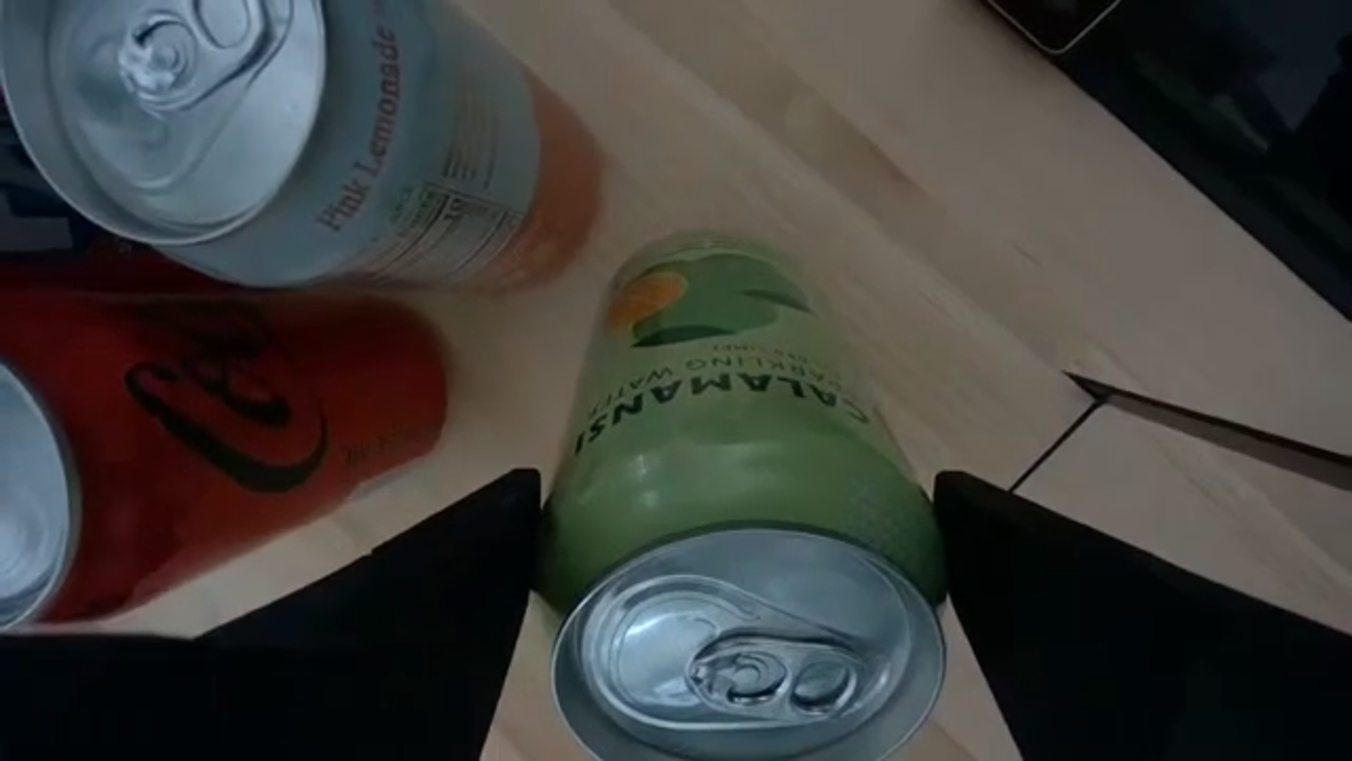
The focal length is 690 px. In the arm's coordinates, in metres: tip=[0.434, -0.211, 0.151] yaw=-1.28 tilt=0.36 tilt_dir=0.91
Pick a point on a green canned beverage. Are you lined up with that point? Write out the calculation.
Green canned beverage: at (744, 557)
Going straight down, the gripper lands at: (743, 506)
Gap right in the picture ≈ 0.004 m
Gap up in the picture ≈ -0.001 m
Picture right, in the arm's axes = (cos(yaw), sin(yaw)) = (cos(-1.28), sin(-1.28)) = (0.287, -0.958)
Picture up, in the arm's axes = (-sin(yaw), cos(yaw)) = (0.958, 0.287)
Move = gap right × picture right + gap up × picture up = 0.004 × (0.287, -0.958) + (-0.001) × (0.958, 0.287) = (0.000, -0.004) m
Goal = tip + move = (0.434, -0.211) + (0.000, -0.004) = (0.434, -0.215) m
Distance to move = √(0.000² + (-0.004)²) = 0.004 m
Lined up (within 0.02 m)? 0.004 < 0.02, so yes
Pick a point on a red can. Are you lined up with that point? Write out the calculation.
Red can: at (208, 413)
Going straight down, the gripper lands at: (743, 506)
Gap right in the picture ≈ -0.105 m
Gap up in the picture ≈ 0.014 m
Picture right, in the arm's axes = (cos(yaw), sin(yaw)) = (cos(-1.28), sin(-1.28)) = (0.287, -0.958)
Picture up, in the arm's axes = (-sin(yaw), cos(yaw)) = (0.958, 0.287)
Move = gap right × picture right + gap up × picture up = -0.105 × (0.287, -0.958) + 0.014 × (0.958, 0.287) = (-0.017, 0.105) m
Goal = tip + move = (0.434, -0.211) + (-0.017, 0.105) = (0.417, -0.106) m
Distance to move = √((-0.017)² + 0.105²) = 0.106 m
Lined up (within 0.02 m)? 0.106 ≥ 0.02, so no
